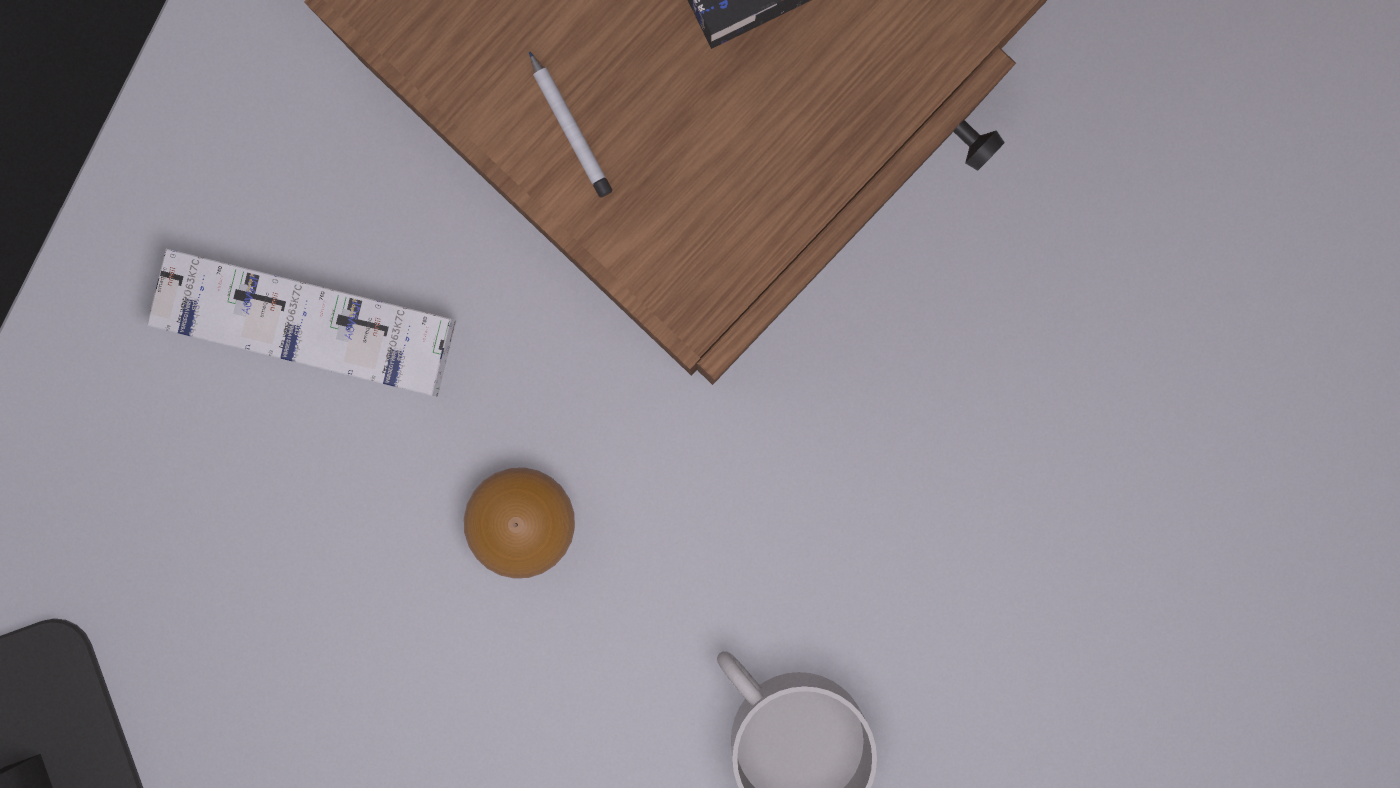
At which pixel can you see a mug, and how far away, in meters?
(798, 732), 1.794 meters

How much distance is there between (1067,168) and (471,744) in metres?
0.55

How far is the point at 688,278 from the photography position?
1.53m

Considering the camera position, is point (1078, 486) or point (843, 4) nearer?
point (843, 4)

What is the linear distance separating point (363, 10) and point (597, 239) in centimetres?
18.5

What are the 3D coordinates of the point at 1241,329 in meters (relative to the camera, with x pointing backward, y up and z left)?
(-1.800, 0.043, -0.361)

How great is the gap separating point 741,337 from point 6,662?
23.10 inches

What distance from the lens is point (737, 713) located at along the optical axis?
1.79 m

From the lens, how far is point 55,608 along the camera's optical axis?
179.9cm

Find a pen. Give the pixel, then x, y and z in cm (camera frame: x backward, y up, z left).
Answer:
(570, 128), at (-152.1, 14.9, 7.3)

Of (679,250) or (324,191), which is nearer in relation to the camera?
(679,250)

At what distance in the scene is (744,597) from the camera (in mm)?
1799

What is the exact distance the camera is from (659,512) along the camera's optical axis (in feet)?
5.90

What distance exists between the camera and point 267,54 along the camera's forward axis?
1.80 meters

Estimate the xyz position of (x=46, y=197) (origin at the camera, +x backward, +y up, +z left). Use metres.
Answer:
(-2.638, 0.192, 0.638)

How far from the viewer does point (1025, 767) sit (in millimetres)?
1798

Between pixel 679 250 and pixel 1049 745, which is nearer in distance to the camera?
pixel 679 250

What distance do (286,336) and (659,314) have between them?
0.34m

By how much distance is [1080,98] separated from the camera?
180.1 cm
